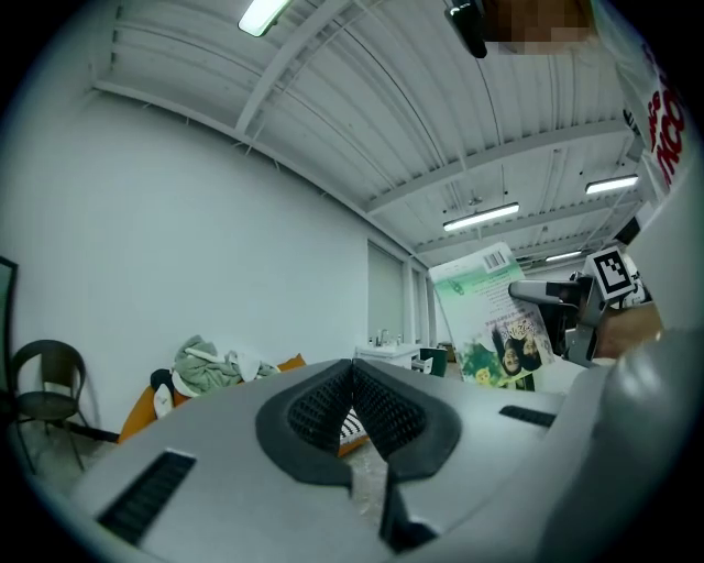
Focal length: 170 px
Depth estimate for the book at (490, 318), please. Report lengths in m. Tell me briefly. Close to 0.21 m.
Which is closer to the camera if you compare point (485, 166) and point (402, 175)? Answer in a sentence. It's point (485, 166).
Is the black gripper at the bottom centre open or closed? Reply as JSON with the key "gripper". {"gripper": "closed"}
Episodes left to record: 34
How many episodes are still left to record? There are 34 episodes left to record.
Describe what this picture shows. A fisheye view from a gripper shows a large white-walled room with a chair, cloths piled on something orange, and a person at the right near a printed cover with a barcode.
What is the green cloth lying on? An orange piece of soft furniture
Point (204, 309) — depth? Report lengths in m. Answer in a sentence. I'd estimate 1.00 m.
